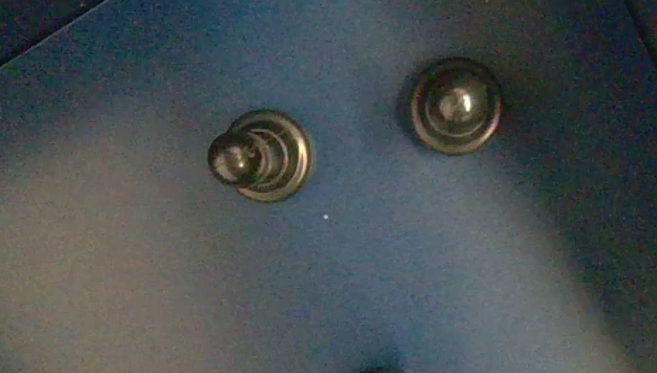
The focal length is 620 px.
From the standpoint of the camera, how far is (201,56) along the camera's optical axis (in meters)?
0.111

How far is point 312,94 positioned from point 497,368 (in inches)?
2.32

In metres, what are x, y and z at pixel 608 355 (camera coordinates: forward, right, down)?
(0.103, 0.050, 0.030)

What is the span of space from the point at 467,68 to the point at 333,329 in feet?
0.170

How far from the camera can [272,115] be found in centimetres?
10.7

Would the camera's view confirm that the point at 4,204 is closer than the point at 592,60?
No

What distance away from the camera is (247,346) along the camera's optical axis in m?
0.115

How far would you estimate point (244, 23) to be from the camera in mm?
110

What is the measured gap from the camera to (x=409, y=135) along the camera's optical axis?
10.6cm

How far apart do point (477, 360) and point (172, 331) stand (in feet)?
0.188

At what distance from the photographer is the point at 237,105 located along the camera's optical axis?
4.37 inches

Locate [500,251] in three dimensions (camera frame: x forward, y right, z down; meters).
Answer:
(0.105, 0.030, 0.011)

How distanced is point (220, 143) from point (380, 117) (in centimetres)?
3.0

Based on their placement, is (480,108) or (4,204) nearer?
(480,108)

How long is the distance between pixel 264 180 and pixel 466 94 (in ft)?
0.118

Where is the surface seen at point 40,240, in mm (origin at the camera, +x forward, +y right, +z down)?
(120, -54, 10)

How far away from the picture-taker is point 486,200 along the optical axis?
0.344 feet

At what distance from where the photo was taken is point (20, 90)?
118 mm

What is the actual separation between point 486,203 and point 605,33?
3.4cm

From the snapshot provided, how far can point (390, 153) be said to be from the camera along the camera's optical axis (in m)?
0.107
